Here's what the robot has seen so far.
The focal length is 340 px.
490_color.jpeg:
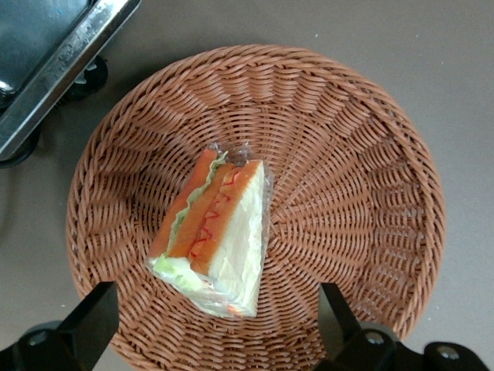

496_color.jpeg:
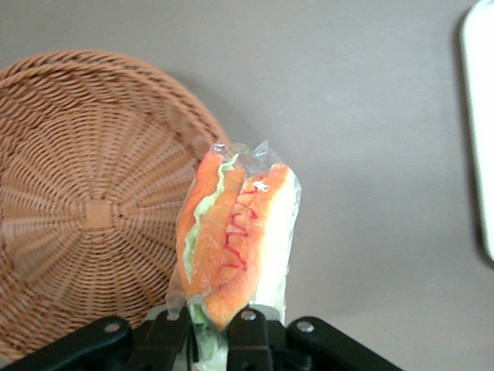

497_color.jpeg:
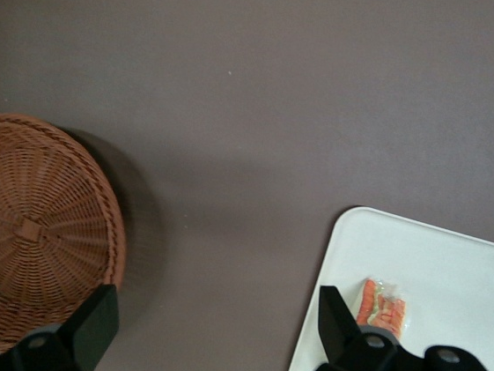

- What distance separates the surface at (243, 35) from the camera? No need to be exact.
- ~40 cm.
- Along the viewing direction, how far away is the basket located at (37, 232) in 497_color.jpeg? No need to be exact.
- ~44 cm.
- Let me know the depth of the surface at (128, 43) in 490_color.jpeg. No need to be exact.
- ~29 cm.
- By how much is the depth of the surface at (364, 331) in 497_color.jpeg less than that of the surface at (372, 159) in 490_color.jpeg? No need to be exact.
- 18 cm.
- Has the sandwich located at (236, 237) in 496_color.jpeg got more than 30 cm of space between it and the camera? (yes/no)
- No.
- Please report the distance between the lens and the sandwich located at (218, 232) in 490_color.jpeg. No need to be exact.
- ~20 cm.
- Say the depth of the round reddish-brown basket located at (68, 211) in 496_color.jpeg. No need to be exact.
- ~33 cm.
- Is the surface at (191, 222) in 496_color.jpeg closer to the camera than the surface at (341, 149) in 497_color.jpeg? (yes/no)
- Yes.
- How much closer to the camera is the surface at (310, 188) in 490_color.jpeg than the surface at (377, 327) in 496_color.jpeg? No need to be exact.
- 6 cm.
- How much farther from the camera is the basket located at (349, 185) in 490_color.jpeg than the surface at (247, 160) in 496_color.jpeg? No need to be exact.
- 10 cm.
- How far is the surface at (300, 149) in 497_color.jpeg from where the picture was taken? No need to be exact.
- ~40 cm.
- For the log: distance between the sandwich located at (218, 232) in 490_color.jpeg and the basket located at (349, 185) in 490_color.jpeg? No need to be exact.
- ~15 cm.
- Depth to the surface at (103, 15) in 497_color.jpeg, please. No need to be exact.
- ~41 cm.
